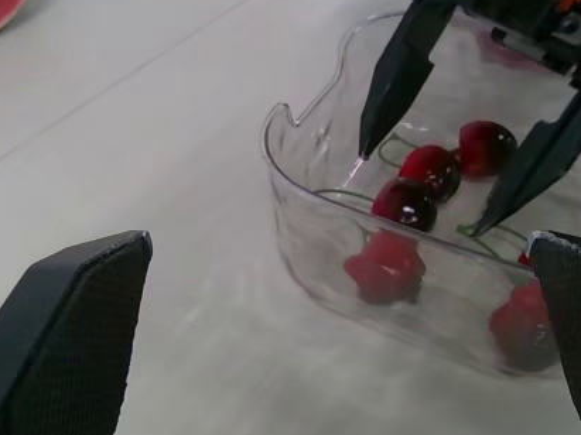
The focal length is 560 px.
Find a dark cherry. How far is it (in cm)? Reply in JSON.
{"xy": [431, 165], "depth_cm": 27.1}
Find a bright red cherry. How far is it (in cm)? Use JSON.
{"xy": [488, 144], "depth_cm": 27.9}
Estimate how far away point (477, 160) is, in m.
0.282
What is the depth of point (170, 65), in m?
0.385
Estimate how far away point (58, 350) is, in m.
0.065
